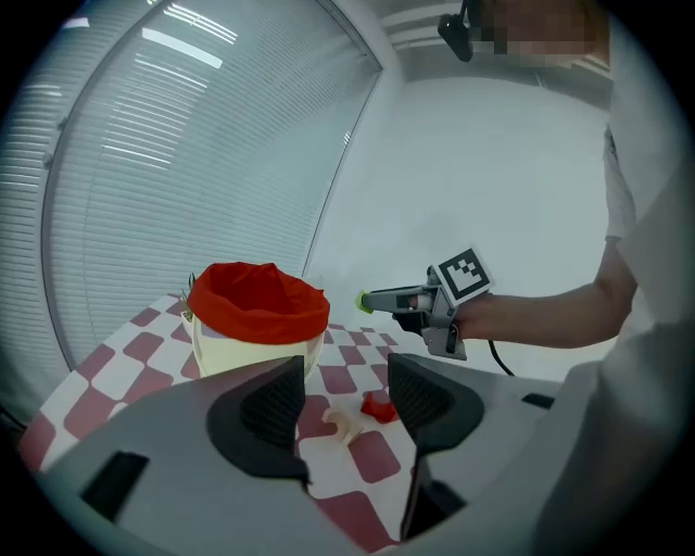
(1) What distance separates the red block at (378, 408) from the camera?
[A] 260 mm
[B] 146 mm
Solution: [A]
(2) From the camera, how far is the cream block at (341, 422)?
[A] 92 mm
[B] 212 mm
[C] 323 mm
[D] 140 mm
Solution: [B]
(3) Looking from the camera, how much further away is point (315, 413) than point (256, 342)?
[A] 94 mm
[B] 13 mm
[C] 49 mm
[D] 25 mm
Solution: [A]
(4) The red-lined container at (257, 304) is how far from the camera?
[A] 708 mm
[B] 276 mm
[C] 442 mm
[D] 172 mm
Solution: [B]
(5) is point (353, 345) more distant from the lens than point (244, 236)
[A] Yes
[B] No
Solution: [B]
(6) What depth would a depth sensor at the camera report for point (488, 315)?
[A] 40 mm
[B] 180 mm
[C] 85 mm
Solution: [B]
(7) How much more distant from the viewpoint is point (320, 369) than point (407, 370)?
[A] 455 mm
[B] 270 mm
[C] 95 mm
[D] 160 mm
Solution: [B]
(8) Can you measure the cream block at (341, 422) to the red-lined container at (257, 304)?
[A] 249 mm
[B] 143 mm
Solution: [A]
